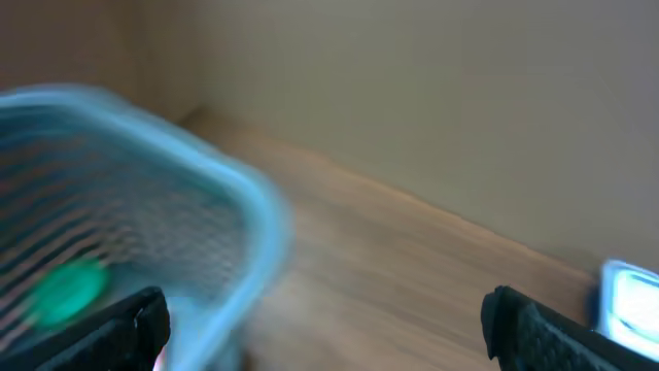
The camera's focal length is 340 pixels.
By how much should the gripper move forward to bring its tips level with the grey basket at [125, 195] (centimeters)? 23.4cm
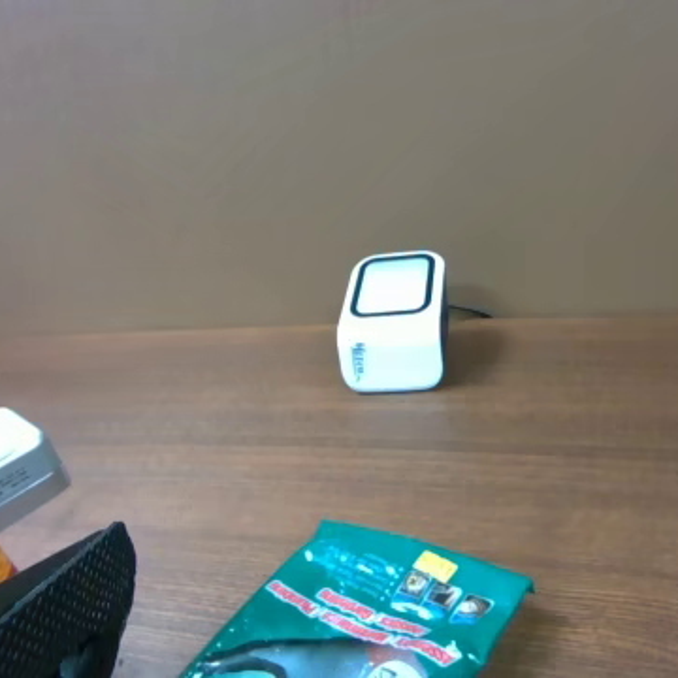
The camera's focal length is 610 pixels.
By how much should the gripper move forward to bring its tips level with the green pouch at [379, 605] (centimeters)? 14.6cm
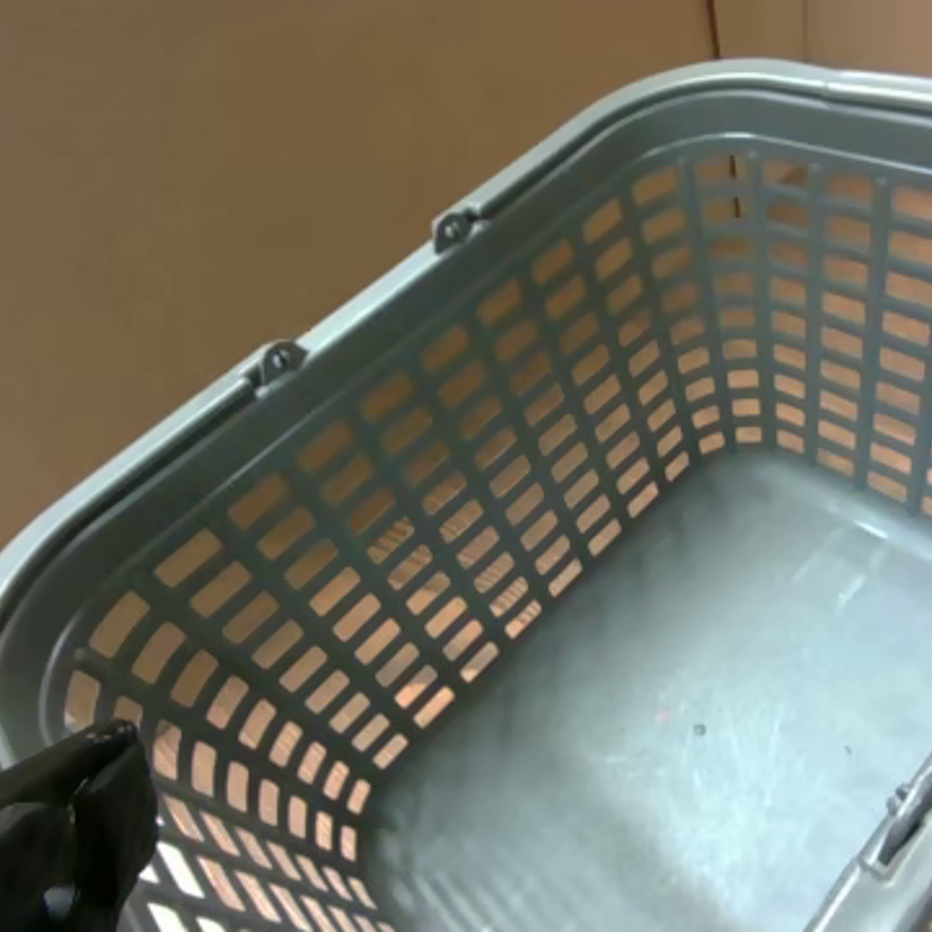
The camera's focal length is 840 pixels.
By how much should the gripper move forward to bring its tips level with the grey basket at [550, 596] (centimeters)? 35.0cm
